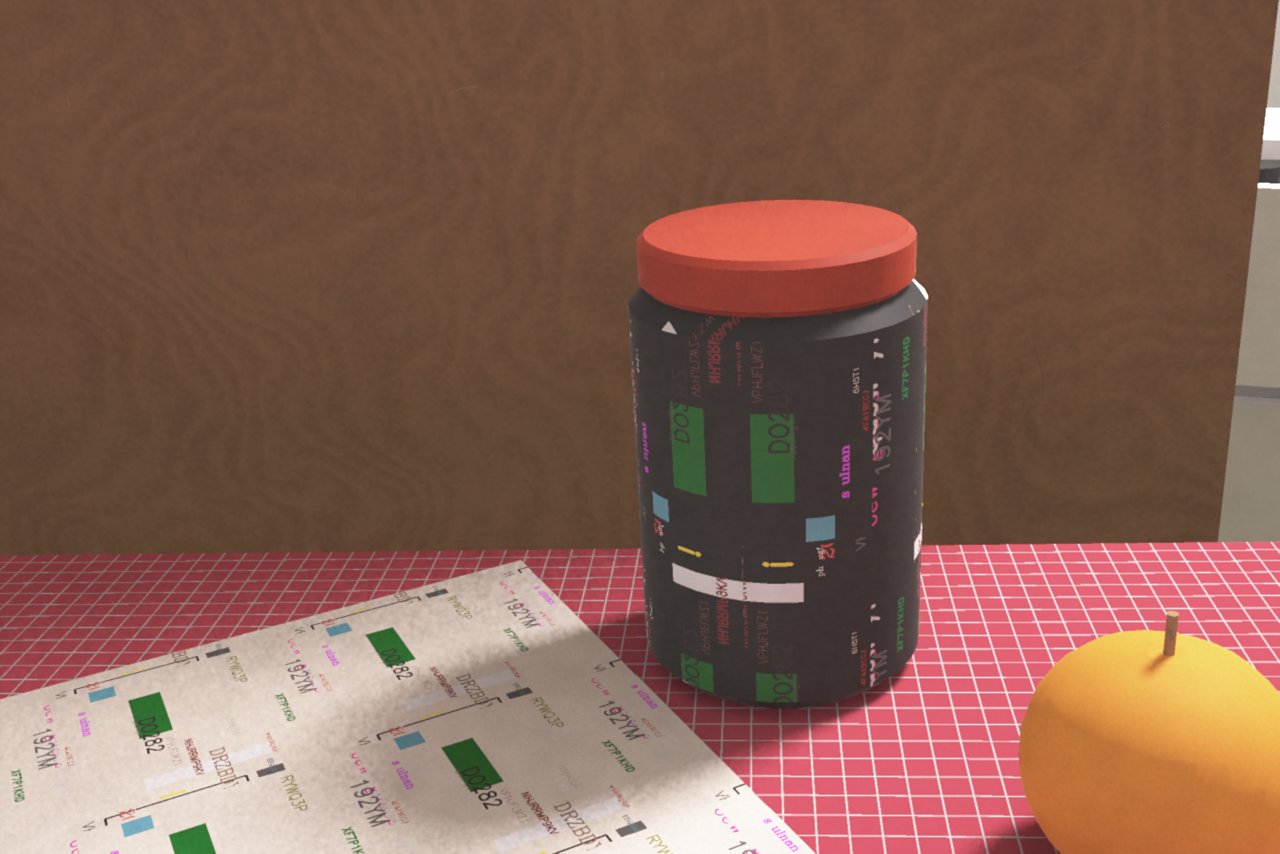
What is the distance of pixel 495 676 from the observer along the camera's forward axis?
41.8 centimetres

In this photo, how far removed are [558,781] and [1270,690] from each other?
0.583 ft

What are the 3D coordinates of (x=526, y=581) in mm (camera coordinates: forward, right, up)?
(476, -40, -54)

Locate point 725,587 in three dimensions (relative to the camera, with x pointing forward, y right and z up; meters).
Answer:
(0.378, 0.024, -0.044)

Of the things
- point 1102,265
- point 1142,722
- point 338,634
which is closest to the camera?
point 1142,722

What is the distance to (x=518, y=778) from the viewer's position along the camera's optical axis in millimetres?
369

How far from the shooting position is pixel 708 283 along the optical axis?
0.351m

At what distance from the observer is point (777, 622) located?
14.85 inches

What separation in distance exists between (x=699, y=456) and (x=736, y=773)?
0.281 ft

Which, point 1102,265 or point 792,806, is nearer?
point 792,806

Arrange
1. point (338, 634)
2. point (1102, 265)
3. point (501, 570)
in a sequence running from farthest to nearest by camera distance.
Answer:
1. point (1102, 265)
2. point (501, 570)
3. point (338, 634)

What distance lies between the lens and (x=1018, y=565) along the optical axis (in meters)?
0.469

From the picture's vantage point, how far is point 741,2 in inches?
21.11

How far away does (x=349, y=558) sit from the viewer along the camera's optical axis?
501mm

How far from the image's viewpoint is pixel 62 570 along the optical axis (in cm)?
50.4

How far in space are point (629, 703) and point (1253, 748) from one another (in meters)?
0.175

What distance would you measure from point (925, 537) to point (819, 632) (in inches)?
9.75

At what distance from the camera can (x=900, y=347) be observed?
362mm

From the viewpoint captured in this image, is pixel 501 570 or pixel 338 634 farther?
pixel 501 570

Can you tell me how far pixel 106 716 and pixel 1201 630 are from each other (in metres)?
0.335

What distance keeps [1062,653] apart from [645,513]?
0.135 m

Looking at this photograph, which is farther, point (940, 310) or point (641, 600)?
point (940, 310)

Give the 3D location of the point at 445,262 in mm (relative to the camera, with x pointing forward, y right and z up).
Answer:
(584, -83, 70)
